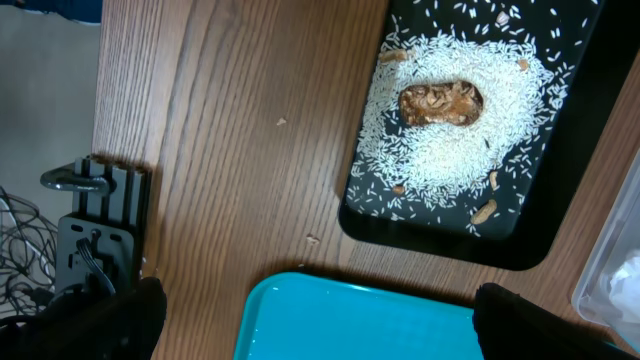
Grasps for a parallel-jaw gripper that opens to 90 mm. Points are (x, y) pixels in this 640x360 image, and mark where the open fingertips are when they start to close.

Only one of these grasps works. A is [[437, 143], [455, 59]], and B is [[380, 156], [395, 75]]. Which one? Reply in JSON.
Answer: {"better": "A", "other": "misses"}

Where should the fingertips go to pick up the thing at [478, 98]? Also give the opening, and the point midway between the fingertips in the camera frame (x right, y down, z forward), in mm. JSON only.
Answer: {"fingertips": [[439, 149], [450, 52]], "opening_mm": 80, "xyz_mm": [105, -67, 275]}

